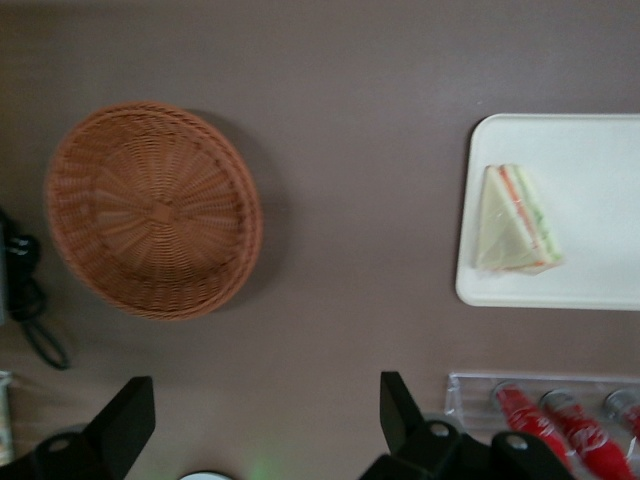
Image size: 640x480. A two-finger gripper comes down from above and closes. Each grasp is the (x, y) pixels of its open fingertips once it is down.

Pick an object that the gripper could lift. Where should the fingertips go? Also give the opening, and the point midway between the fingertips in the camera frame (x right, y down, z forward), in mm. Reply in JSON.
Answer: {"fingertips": [[504, 269], [562, 229]], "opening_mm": 81, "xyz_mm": [259, 6, 476]}

